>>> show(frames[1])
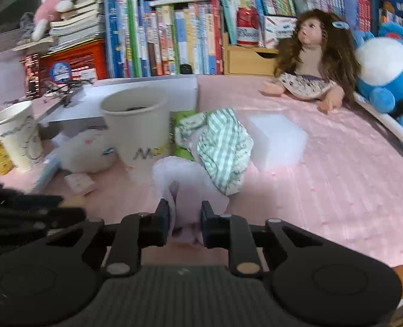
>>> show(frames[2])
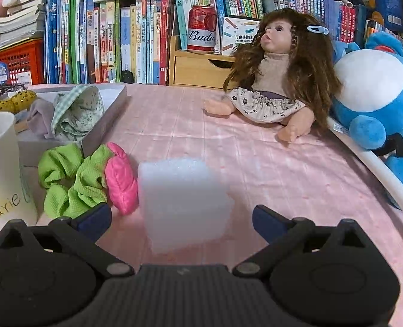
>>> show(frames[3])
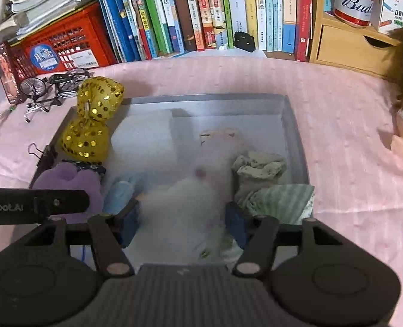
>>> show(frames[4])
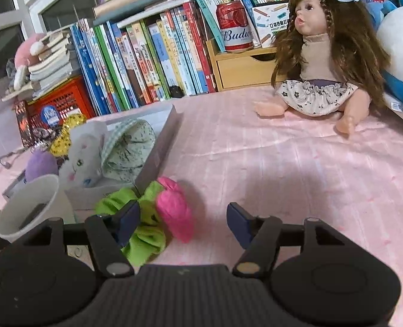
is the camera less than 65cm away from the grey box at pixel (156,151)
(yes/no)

Yes.

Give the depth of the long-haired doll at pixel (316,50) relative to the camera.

28.5cm.

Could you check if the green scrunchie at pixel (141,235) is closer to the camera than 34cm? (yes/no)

Yes.

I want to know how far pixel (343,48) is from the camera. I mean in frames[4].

23.8cm.

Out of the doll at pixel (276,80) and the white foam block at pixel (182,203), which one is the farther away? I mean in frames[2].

The doll.

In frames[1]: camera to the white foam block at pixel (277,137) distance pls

23.1cm.

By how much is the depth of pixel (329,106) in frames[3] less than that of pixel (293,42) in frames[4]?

4.3cm.

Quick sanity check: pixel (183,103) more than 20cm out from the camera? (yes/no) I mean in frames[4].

Yes.

